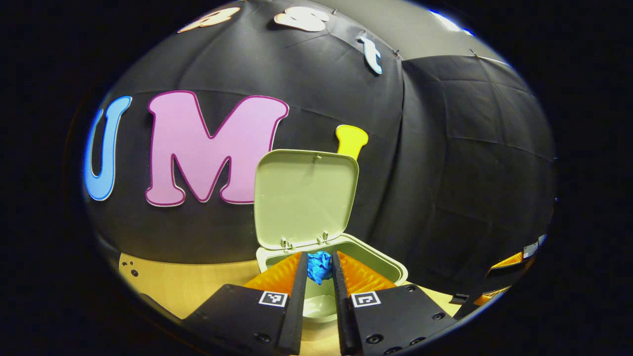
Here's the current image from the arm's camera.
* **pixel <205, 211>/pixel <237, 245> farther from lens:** pixel <237, 245>
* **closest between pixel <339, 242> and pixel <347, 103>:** pixel <339, 242>
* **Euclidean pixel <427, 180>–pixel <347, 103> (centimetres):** 56.4
